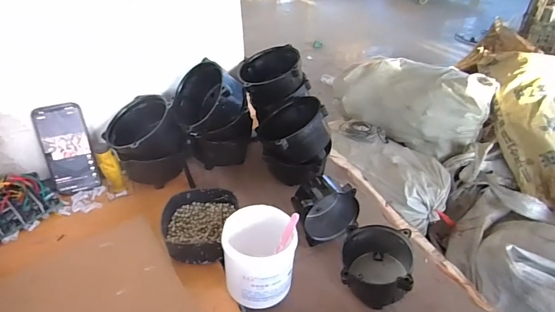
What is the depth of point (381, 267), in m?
0.475
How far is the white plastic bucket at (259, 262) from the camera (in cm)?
49.6
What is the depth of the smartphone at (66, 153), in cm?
67.1
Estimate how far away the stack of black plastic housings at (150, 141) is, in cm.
68.3
